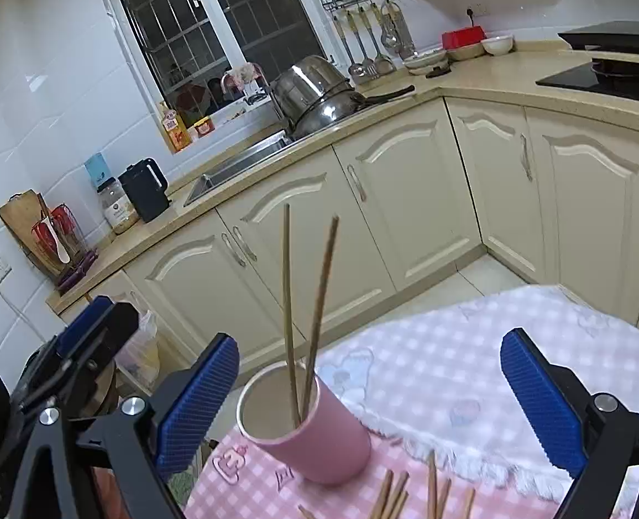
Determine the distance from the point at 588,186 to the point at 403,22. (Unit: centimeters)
128.6 cm
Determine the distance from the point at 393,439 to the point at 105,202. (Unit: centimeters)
158.9 cm
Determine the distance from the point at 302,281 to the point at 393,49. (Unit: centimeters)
117.8 cm
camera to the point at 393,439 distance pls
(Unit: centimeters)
28.8 cm
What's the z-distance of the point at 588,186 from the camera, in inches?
23.2 in
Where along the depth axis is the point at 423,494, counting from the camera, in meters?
0.232 m
